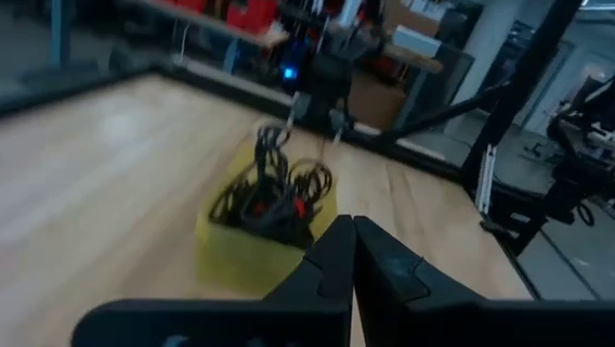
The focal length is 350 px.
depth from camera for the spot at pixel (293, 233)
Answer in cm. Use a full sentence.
In camera coordinates, the spot at pixel (293, 233) has a depth of 33.3 centimetres.
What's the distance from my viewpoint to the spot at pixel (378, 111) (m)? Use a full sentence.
Looking through the camera, the spot at pixel (378, 111) is about 2.410 metres away.
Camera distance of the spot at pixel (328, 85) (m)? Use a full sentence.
The camera is separated from the spot at pixel (328, 85) by 0.741 metres.
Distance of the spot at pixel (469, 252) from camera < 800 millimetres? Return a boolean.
true
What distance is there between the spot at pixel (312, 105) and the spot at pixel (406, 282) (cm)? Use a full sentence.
The spot at pixel (312, 105) and the spot at pixel (406, 282) sit about 72.2 centimetres from each other.
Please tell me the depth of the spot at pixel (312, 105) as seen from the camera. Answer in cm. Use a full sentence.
The z-distance from the camera to the spot at pixel (312, 105) is 76.7 centimetres.
